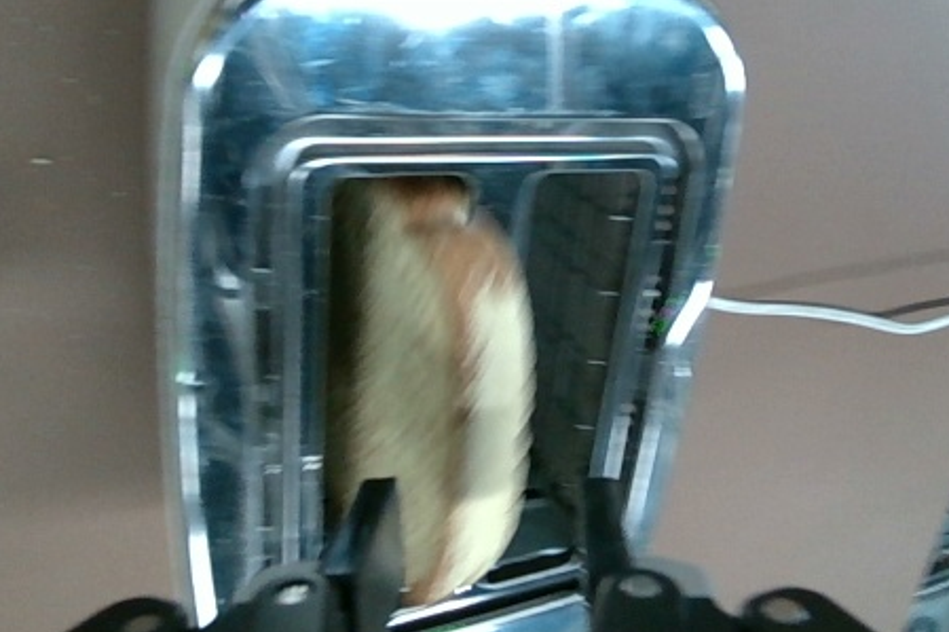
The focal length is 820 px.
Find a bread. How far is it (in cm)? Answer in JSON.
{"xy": [432, 316], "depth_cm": 19.1}
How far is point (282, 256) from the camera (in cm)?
19.0
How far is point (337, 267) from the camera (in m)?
0.205
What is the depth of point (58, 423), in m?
0.363
